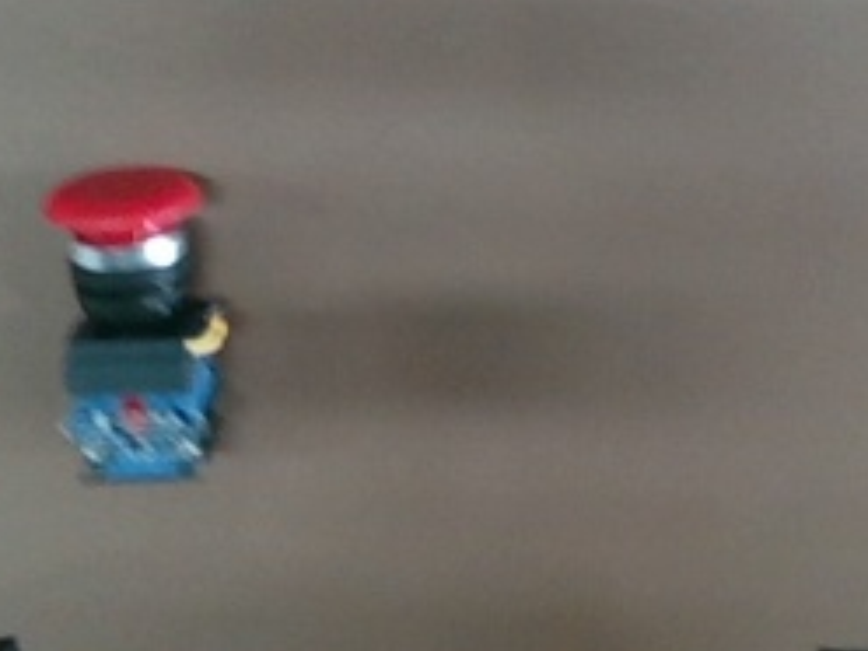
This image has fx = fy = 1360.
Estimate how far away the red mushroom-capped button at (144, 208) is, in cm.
32.7
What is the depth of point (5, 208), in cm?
36.3
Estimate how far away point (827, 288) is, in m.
0.378
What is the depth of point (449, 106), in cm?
36.0
